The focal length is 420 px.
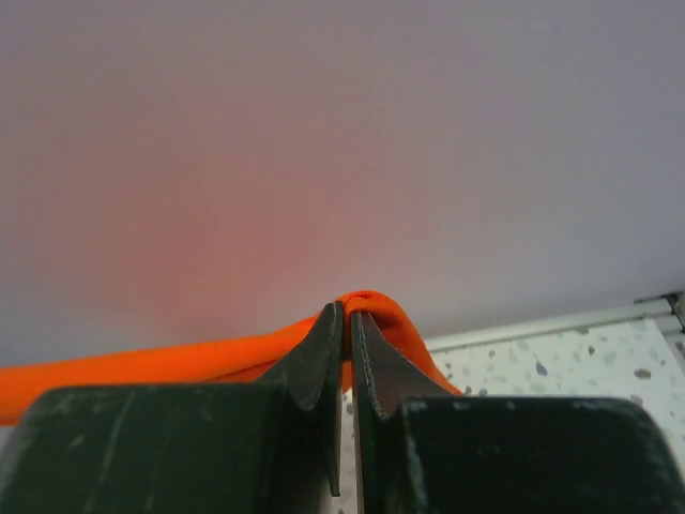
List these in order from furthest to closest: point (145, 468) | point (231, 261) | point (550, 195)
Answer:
point (231, 261), point (550, 195), point (145, 468)

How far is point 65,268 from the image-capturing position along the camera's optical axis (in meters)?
0.524

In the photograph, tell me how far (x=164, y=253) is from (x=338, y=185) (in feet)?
0.771

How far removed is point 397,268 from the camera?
0.544 meters

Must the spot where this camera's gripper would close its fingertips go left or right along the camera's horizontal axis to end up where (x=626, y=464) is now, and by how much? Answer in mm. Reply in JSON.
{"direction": "right", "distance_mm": 21}

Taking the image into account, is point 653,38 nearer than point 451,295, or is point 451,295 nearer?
point 653,38

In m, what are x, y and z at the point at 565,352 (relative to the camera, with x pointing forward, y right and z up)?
(0.599, 0.307, -0.128)

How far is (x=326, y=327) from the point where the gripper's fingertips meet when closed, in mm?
33

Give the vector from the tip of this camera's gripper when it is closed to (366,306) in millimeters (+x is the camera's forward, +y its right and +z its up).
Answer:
(-8, 7, 3)

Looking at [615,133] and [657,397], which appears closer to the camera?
[615,133]

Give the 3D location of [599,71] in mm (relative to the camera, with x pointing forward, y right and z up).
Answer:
(346, 207, 160)

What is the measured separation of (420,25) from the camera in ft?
1.033

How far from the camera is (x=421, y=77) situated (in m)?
0.347

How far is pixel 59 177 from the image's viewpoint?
414 millimetres

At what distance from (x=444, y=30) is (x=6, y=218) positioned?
1.595 feet

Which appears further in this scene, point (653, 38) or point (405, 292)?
point (405, 292)

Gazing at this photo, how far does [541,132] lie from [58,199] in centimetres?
49.0

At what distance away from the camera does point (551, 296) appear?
0.605 metres

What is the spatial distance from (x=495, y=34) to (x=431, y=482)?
365 mm

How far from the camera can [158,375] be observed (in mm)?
184

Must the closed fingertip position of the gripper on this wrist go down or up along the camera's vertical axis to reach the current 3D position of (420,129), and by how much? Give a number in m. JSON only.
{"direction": "up", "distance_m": 0.141}

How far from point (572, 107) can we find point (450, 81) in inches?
4.60

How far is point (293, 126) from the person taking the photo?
0.379 meters

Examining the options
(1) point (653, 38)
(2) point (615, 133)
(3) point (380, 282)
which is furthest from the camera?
(3) point (380, 282)

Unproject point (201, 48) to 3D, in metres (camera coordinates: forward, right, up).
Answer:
(0.323, -0.116, 0.166)

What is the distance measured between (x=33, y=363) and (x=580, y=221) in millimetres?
885

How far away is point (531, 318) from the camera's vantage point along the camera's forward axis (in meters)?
0.649
